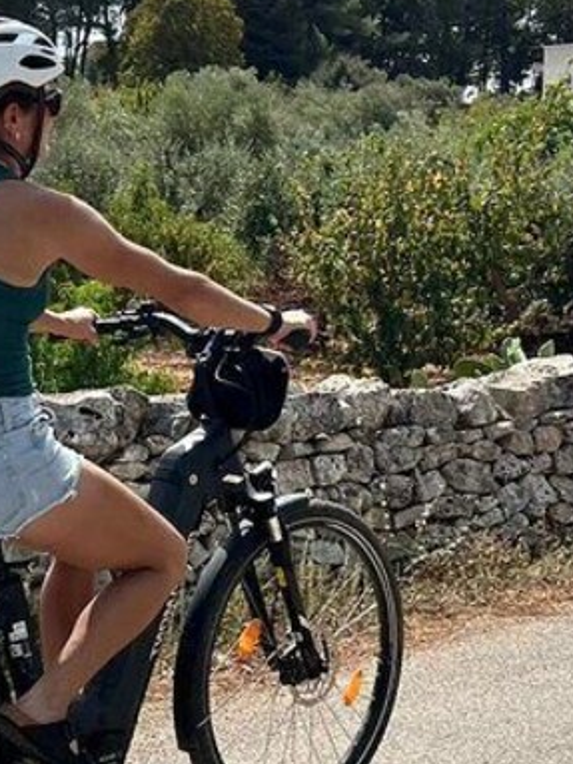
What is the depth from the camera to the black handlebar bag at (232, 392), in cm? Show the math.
Edges: (193, 375), (286, 398)
Real size parallel to the image plane ≈ 24.8 cm
Apparent size = √((286 - 193)² + (398 - 375)²) = 96 px
Focal length ≈ 1470 px
Distance = focal length · real size / apparent size = 1470 · 24.8 / 96 = 379.8 cm
